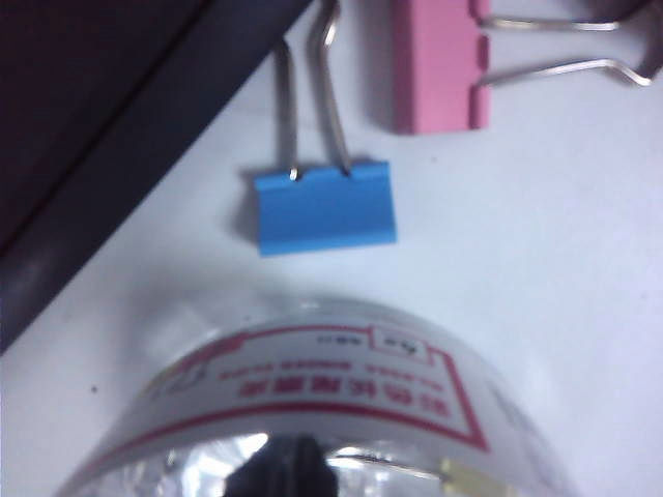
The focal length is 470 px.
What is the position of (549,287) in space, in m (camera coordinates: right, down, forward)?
(0.040, 0.007, 0.089)

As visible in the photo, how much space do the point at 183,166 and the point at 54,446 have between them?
0.230 ft

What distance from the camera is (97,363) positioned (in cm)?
9.7

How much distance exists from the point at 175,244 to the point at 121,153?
0.076 ft

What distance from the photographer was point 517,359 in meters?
0.09

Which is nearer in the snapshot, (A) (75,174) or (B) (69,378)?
(A) (75,174)

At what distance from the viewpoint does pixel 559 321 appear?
0.09m

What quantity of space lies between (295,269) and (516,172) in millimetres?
44

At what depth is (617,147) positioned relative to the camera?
8.2cm

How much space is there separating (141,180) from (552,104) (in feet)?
0.23

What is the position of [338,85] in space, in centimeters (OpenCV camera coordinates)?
(0.0, -2.9, 8.4)

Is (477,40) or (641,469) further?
(641,469)

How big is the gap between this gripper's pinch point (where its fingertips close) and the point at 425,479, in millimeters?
29

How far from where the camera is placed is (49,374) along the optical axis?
98mm

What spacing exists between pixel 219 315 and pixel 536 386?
0.214ft

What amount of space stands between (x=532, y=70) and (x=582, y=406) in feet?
0.22

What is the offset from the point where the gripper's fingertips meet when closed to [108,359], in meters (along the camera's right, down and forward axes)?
(-0.038, -0.015, 0.002)

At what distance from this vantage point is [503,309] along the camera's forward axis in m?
0.09

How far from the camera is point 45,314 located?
9.5 cm

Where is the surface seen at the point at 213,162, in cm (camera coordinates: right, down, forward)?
(-2.3, -1.6, 8.7)

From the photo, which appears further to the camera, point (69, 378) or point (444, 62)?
point (69, 378)

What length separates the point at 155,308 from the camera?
9.4 cm

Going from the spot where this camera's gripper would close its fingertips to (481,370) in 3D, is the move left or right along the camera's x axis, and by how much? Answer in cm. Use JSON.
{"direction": "right", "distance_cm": 3.7}

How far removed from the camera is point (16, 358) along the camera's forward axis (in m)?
0.10
